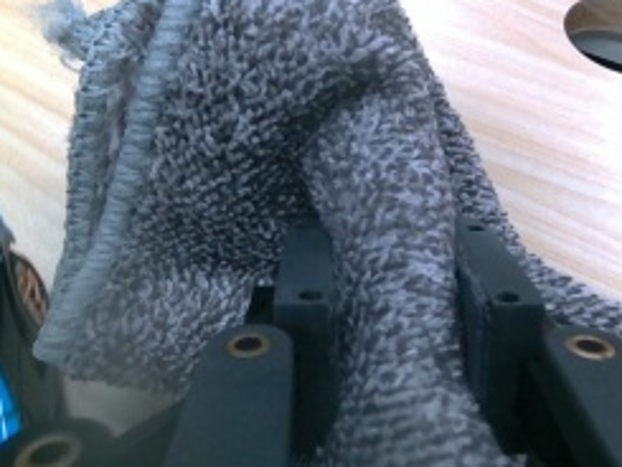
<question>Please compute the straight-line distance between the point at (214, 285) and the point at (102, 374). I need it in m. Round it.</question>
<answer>Somewhere around 0.02m.</answer>
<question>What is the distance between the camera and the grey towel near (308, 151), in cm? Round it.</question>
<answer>About 9cm from the camera.</answer>
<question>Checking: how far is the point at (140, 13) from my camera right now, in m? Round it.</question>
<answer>Somewhere near 0.08m.</answer>
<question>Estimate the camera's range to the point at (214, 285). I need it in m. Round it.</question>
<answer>Looks like 0.09m.</answer>
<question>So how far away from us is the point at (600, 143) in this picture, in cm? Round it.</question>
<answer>17cm.</answer>
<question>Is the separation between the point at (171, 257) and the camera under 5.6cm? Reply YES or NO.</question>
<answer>NO</answer>
